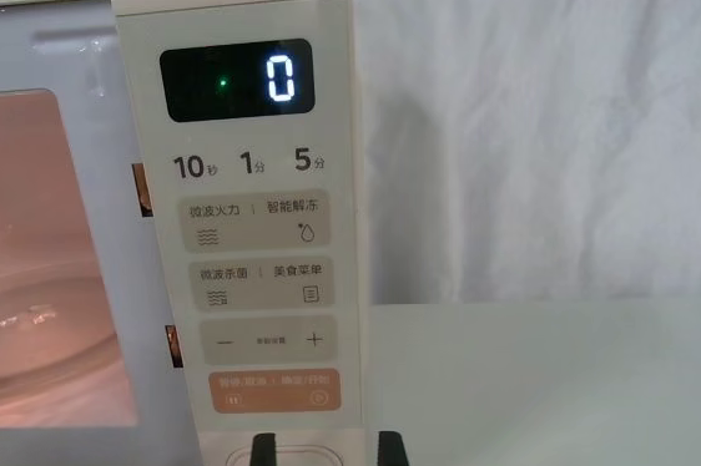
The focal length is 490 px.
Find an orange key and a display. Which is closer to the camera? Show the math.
Orange key: pixel (275, 389), depth ≈ 22.1 cm
Display: pixel (236, 80), depth ≈ 16.9 cm
Compare the depths: 16.9 < 22.1
Closer: display
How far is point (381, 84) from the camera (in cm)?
48.5
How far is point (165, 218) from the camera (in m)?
0.191
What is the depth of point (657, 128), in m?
0.479
